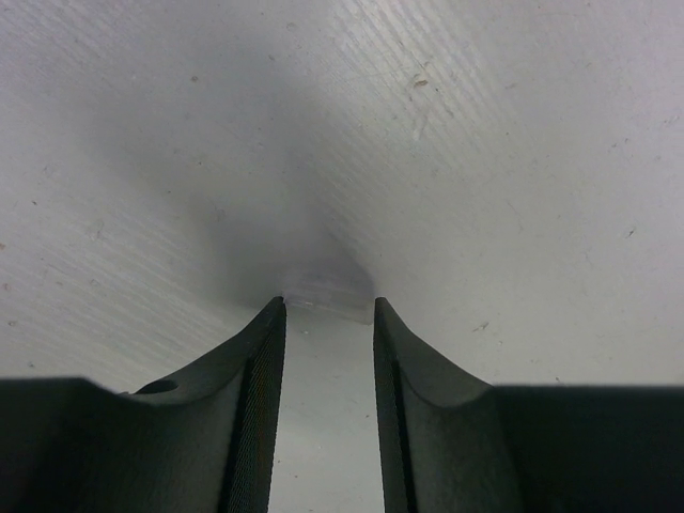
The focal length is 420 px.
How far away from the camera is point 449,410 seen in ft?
0.14

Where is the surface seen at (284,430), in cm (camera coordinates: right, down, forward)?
(-2.9, 7.8, 19.0)

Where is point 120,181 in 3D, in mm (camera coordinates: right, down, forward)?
(-66, -23, 120)

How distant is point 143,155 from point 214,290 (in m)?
0.05

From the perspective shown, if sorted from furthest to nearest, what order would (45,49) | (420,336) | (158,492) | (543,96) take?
(420,336), (543,96), (45,49), (158,492)

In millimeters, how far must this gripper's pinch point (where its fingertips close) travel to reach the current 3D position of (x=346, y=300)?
13

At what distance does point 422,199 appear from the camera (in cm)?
13.6

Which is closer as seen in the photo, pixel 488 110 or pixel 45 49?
pixel 45 49

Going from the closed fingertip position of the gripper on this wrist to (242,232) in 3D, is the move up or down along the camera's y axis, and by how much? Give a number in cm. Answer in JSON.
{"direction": "up", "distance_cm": 3.3}

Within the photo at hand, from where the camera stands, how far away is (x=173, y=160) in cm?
11.9

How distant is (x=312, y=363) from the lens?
6.66 inches

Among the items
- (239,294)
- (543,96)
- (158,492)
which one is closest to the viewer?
(158,492)

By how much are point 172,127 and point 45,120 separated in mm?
32

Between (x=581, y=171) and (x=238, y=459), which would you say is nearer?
(x=238, y=459)

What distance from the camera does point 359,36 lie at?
10.8 cm

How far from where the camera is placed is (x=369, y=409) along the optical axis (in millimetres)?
190

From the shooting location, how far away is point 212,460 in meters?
0.07

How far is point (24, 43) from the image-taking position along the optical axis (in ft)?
0.33

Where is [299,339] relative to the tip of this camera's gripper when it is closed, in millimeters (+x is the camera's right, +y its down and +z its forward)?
(-11, 6, 13)

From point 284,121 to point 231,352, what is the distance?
0.211ft

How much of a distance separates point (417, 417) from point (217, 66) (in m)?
0.10

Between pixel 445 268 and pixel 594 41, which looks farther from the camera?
pixel 445 268

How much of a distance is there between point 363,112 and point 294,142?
0.02 m

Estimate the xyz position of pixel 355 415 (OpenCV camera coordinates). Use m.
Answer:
(0.003, 0.071, 0.190)

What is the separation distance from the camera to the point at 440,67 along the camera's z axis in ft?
0.38

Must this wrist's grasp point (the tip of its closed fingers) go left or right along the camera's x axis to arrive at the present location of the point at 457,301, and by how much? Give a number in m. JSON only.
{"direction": "right", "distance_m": 0.050}

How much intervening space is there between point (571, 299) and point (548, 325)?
14 millimetres
